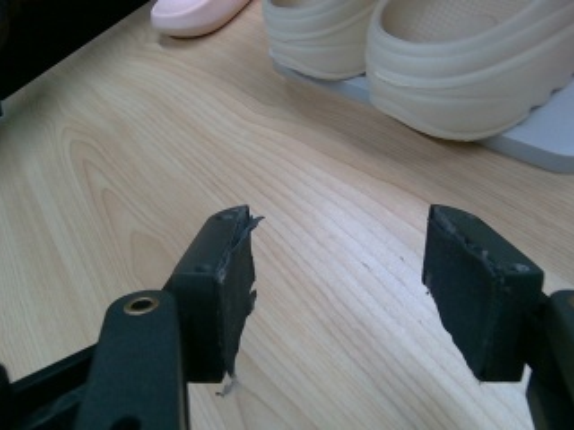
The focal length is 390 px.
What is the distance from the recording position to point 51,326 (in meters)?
0.233

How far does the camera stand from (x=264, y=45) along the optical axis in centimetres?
33.3

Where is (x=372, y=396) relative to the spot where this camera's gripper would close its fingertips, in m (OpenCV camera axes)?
(0.019, 0.066, 0.041)

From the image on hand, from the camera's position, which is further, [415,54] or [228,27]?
[228,27]

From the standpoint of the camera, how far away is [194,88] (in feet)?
1.081

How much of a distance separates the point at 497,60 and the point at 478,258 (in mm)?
122

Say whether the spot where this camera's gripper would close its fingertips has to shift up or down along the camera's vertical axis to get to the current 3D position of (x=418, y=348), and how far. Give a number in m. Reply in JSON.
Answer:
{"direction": "down", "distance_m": 0.048}

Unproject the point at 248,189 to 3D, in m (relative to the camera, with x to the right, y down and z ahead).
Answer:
(-0.023, -0.016, 0.242)

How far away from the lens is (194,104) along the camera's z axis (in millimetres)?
316

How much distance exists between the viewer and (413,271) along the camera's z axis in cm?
17.7

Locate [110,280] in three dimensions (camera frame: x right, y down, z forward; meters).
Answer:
(-0.105, 0.039, 0.238)

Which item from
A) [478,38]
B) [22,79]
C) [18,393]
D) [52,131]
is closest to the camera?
[18,393]

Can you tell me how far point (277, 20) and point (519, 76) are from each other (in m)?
0.139

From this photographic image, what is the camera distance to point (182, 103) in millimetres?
324

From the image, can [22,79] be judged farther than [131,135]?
Yes

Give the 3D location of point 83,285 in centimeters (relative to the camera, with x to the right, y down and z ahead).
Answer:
(-12.3, 4.3, 24.3)

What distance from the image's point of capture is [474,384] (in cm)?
14.3

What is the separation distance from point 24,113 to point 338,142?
1.154 feet

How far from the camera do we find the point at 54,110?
39.4 centimetres

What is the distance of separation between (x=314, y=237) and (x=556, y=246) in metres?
0.111

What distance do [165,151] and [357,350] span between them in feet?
0.668

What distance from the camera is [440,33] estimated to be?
202 millimetres

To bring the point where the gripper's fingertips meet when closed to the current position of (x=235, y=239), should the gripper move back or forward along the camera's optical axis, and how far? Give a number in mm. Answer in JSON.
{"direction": "back", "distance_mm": 26}

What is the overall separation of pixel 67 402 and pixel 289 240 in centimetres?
15.2

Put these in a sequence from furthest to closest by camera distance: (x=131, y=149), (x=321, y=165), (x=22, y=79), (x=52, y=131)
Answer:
(x=22, y=79)
(x=52, y=131)
(x=131, y=149)
(x=321, y=165)

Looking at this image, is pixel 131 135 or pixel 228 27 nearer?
pixel 131 135

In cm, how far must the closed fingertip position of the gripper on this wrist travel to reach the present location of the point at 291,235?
10.0
